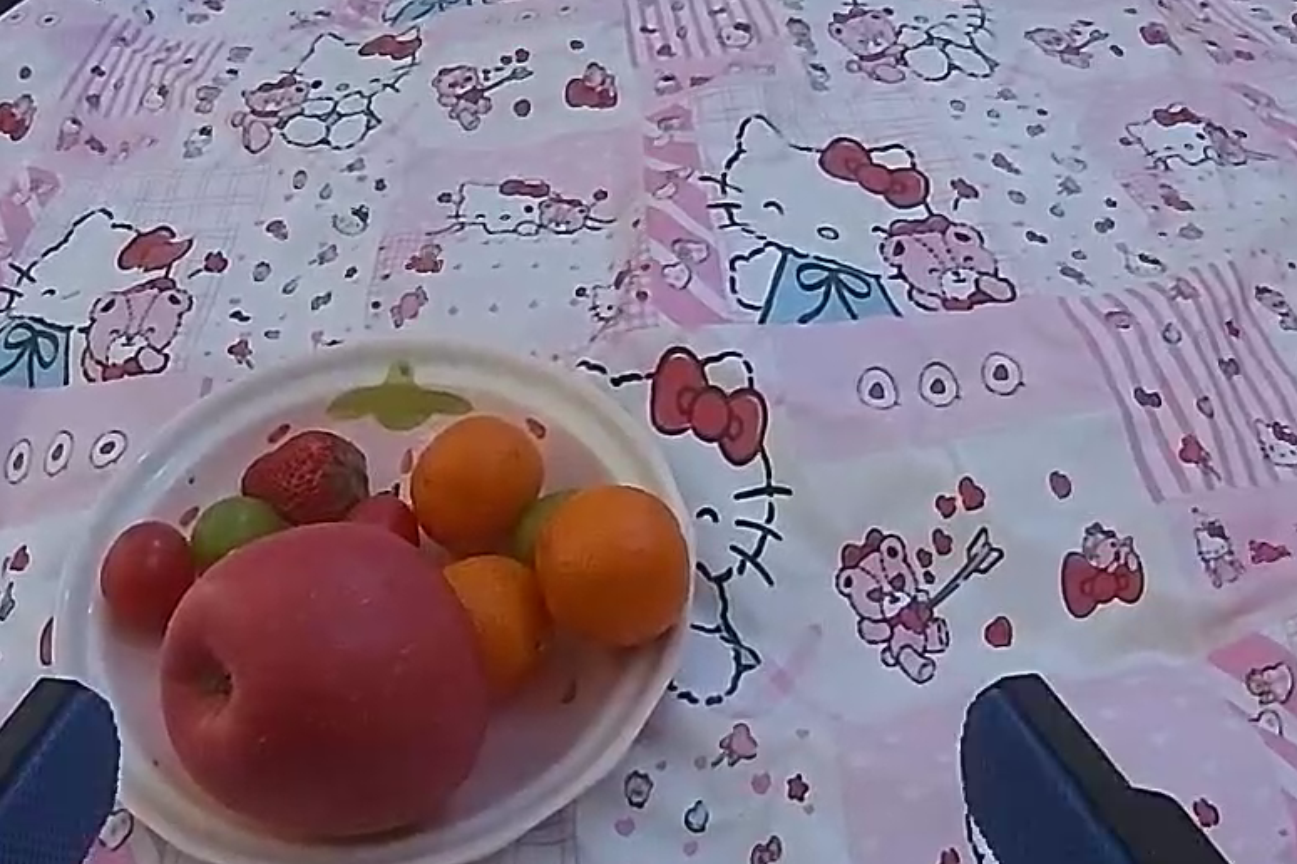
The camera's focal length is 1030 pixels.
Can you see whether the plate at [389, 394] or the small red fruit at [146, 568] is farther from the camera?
The plate.
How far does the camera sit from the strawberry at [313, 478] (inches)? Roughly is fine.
13 in.
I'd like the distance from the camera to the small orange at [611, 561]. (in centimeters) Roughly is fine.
27 cm.
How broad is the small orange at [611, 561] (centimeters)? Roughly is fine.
4 cm.
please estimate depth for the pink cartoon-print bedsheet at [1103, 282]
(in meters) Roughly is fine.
0.35 m.
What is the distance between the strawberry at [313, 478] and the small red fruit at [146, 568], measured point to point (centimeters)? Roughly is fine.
6 cm.
